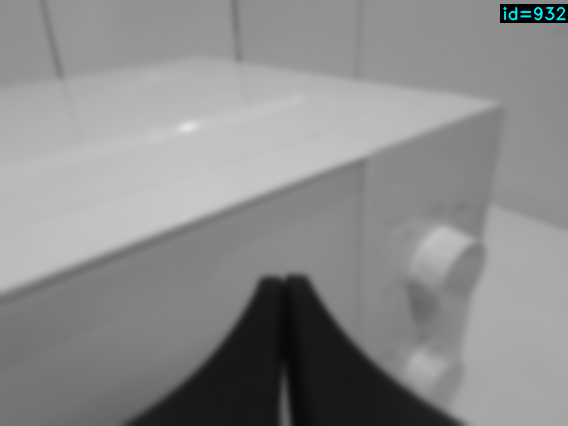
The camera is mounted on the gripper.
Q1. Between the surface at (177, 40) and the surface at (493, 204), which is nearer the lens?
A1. surface at (493, 204)

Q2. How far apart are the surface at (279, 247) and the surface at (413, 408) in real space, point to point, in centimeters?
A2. 10.1

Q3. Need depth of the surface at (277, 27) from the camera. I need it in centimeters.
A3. 87.4

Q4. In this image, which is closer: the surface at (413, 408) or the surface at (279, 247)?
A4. surface at (413, 408)

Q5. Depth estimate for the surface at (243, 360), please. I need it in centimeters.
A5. 7.7

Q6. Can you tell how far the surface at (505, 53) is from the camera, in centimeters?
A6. 56.0

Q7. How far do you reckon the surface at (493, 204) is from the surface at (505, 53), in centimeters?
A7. 20.6

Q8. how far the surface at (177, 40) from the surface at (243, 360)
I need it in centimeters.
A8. 89.6

